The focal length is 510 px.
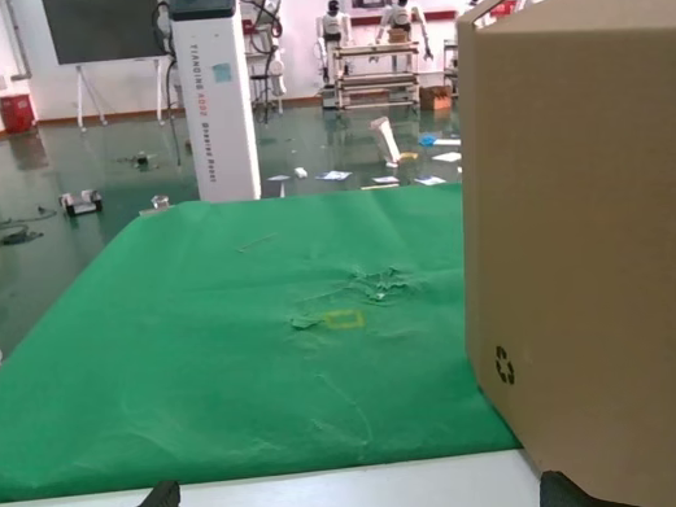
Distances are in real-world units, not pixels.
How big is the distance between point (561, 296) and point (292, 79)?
623.7cm

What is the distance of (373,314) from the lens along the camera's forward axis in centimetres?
50.8

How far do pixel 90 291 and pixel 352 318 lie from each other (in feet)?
1.023

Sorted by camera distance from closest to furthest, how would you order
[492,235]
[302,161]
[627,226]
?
[627,226]
[492,235]
[302,161]

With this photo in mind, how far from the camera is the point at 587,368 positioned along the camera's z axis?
242 mm

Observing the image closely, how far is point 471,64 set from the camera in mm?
304

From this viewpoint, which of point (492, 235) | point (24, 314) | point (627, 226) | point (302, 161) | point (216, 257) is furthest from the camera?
point (302, 161)

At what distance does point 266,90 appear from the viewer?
17.710 ft

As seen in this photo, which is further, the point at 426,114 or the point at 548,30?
the point at 426,114

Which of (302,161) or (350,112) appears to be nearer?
(302,161)

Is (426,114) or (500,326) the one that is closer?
(500,326)

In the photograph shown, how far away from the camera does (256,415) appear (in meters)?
0.381

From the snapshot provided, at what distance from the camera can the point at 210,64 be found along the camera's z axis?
232.3cm

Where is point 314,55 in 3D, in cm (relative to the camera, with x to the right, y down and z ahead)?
(-27.8, -232.2, 602.7)

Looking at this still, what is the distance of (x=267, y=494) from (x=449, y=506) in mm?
112

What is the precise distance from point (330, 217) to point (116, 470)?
0.486m

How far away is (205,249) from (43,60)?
642.2cm

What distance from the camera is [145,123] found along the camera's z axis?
5.917m

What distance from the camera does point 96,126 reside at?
6.064 m

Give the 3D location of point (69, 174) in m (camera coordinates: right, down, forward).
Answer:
(-2.277, -0.671, 4.235)

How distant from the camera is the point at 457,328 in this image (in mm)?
471

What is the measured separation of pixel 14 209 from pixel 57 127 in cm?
318.4

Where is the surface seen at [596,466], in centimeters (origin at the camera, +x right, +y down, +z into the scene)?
(12.5, 10.3, 24.6)
